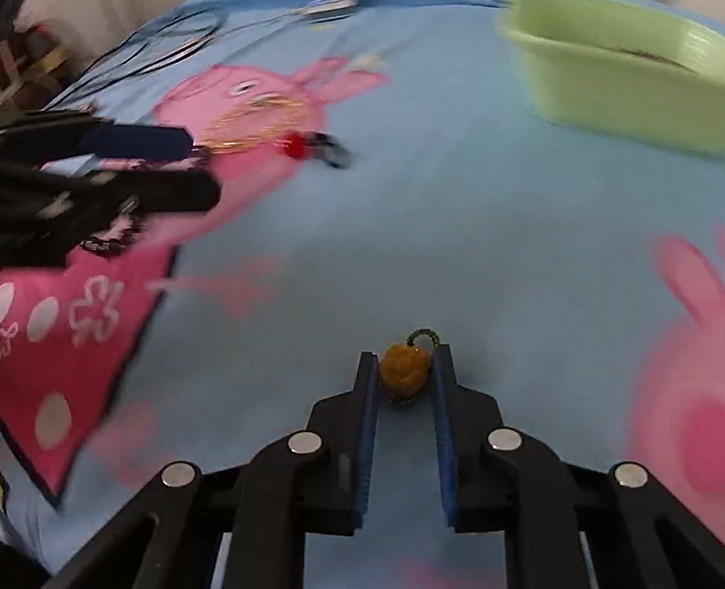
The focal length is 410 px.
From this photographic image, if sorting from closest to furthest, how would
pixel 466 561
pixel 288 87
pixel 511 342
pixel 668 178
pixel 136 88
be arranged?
pixel 466 561
pixel 511 342
pixel 668 178
pixel 288 87
pixel 136 88

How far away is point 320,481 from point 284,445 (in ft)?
0.04

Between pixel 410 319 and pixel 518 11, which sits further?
pixel 518 11

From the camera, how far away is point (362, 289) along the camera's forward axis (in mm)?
153

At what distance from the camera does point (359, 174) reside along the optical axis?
0.19 m

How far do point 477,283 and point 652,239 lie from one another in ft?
0.27

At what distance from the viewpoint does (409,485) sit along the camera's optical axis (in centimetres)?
11.0

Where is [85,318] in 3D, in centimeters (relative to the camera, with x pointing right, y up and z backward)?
(-13.9, -1.4, -17.1)

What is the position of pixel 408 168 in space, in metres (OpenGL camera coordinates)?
(0.022, 0.060, -0.191)

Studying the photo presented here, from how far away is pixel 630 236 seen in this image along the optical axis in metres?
0.14

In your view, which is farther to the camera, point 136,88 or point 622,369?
point 136,88

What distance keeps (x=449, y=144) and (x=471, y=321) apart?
10.6 centimetres

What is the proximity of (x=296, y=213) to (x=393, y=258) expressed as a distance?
0.06m

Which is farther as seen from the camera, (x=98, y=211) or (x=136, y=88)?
(x=136, y=88)

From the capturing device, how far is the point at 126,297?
0.17 meters

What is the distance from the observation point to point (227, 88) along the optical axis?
0.991ft

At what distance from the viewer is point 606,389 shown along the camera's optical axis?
0.11m

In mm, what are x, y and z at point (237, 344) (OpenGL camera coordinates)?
(-47, -19, -148)

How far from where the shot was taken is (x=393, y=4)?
0.39 meters

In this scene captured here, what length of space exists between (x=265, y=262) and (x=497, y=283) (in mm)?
94

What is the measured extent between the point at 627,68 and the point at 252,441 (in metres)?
0.22

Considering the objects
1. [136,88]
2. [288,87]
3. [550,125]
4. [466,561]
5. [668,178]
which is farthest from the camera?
[136,88]

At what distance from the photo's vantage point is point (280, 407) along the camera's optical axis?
0.430 feet
